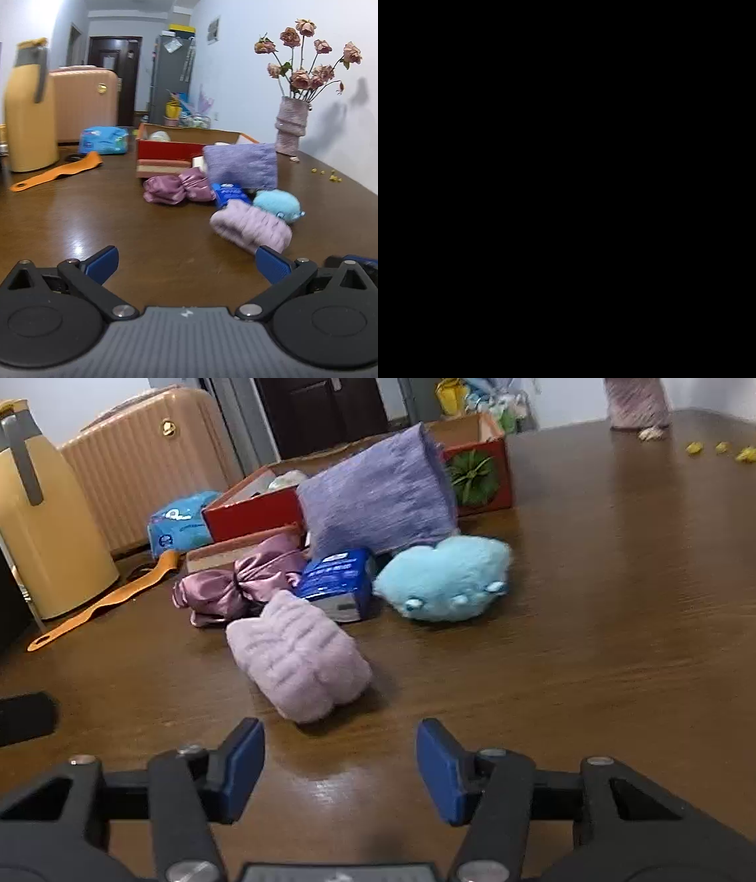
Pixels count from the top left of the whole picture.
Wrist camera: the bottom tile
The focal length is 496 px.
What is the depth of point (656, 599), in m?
0.26
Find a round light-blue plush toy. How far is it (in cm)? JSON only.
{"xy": [446, 579], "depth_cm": 29.5}
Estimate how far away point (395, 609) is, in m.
0.35
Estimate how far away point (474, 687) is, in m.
0.24
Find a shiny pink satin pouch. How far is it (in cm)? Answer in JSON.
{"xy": [233, 585], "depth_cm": 40.1}
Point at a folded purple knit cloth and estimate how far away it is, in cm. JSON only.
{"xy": [378, 502], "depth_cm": 36.7}
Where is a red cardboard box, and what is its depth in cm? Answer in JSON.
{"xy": [248, 519], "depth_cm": 51.1}
